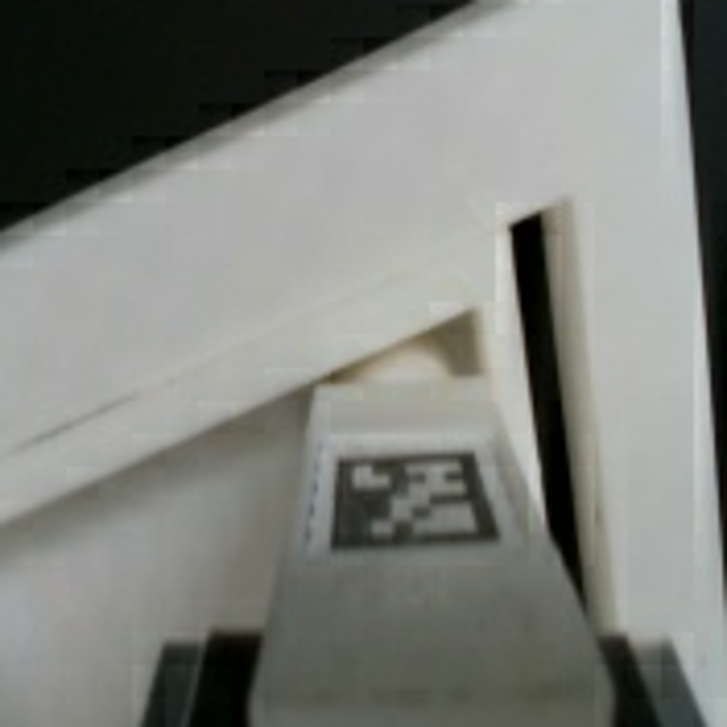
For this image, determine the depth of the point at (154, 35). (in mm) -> About 134 mm from the camera.
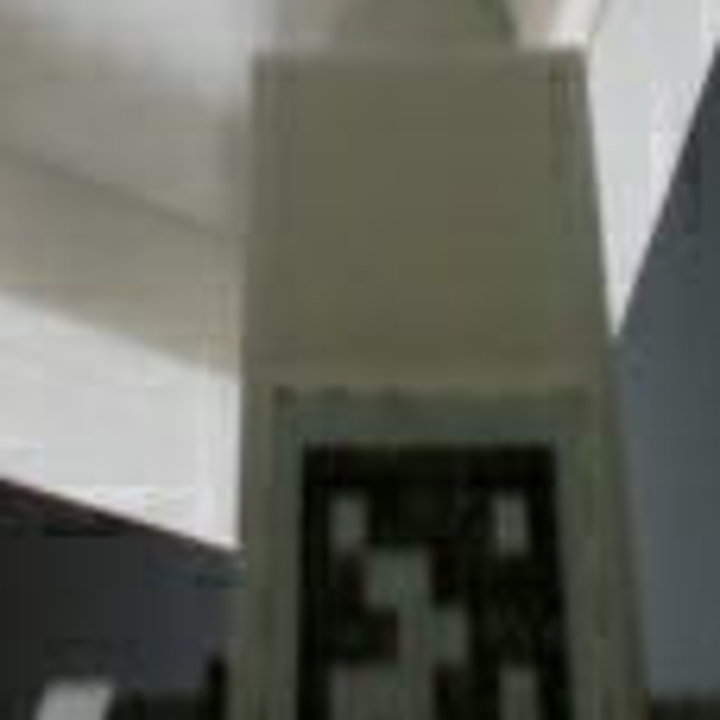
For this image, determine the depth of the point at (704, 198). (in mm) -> About 218 mm from the camera.
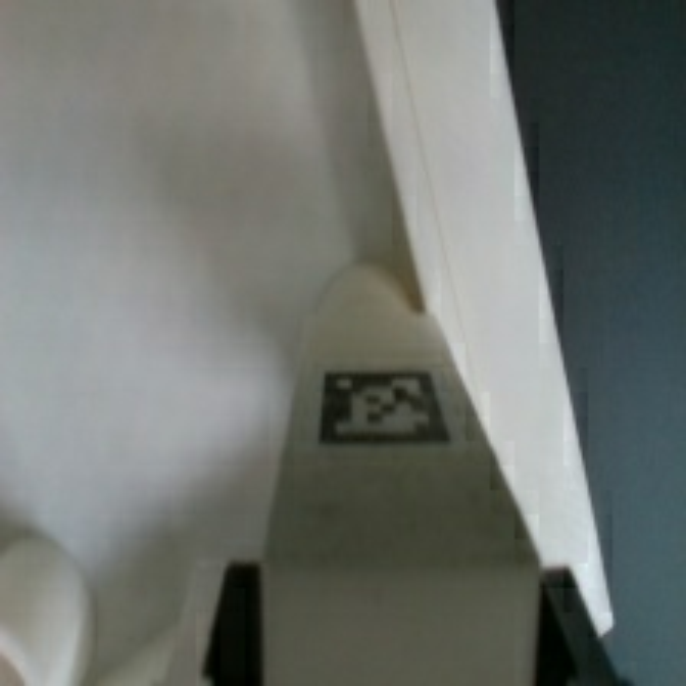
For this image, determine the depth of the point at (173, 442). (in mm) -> About 145 mm from the camera.
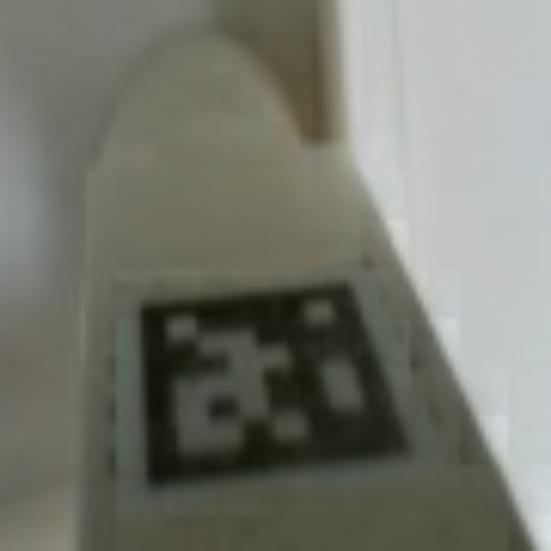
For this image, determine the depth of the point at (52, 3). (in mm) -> About 133 mm from the camera.
